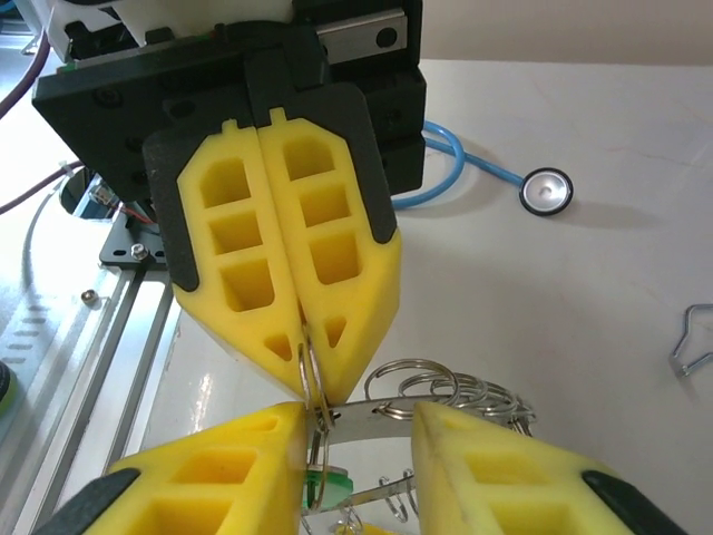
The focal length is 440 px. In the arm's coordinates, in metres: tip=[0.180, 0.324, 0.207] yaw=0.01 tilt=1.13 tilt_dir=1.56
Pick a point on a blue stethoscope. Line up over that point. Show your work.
Blue stethoscope: at (546, 188)
Going straight down, the gripper lands: below the picture
Gap right in the picture ≈ 0.177 m
Gap up in the picture ≈ 0.271 m
Picture right, in the arm's axes = (cos(yaw), sin(yaw)) = (cos(0.01), sin(0.01)) = (1.000, 0.010)
Picture up, in the arm's axes = (-sin(yaw), cos(yaw)) = (-0.010, 1.000)
Move = gap right · picture right + gap up · picture up = 0.177 · (1.000, 0.010) + 0.271 · (-0.010, 1.000) = (0.174, 0.273) m
Target = tip + move = (0.180, 0.324) + (0.174, 0.273) = (0.354, 0.597) m
Distance to move = √(0.174² + 0.273²) = 0.324 m
Lined up already (within 0.02 m)? 0.324 ≥ 0.02, so no
